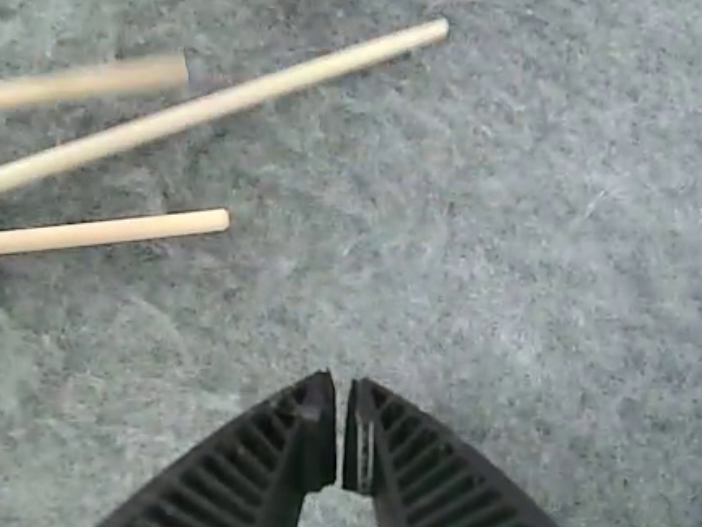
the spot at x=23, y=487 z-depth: 17.2 cm
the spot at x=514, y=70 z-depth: 21.8 cm
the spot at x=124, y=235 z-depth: 19.1 cm
